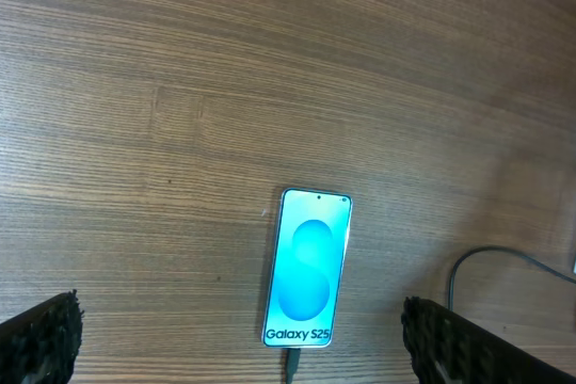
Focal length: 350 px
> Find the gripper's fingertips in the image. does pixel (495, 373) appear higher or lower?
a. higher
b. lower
b
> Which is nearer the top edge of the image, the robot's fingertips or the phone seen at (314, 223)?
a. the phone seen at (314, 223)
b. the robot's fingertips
a
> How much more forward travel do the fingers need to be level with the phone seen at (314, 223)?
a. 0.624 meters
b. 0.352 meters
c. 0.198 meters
c
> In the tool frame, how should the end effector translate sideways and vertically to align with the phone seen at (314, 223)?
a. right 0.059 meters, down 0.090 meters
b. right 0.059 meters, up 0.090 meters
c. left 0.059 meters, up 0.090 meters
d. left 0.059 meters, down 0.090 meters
a
